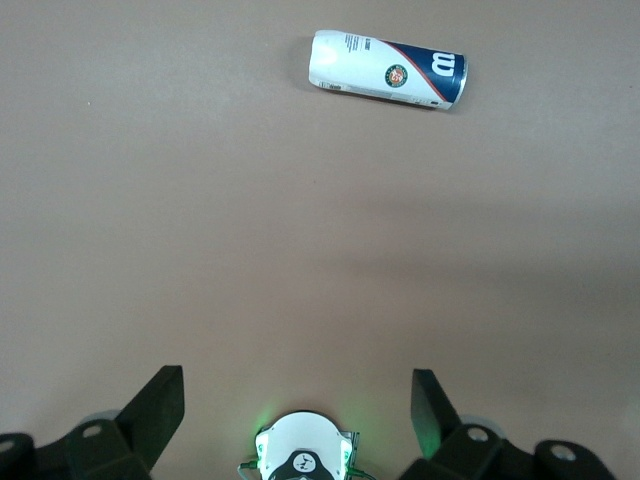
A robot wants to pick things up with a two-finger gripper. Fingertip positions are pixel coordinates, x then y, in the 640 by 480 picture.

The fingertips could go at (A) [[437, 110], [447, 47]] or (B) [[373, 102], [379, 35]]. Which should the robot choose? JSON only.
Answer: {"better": "B", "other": "off_balance"}

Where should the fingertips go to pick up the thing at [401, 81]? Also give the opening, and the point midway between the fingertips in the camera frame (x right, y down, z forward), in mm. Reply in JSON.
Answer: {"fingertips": [[379, 104], [392, 36]], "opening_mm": 90, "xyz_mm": [88, -245, 545]}

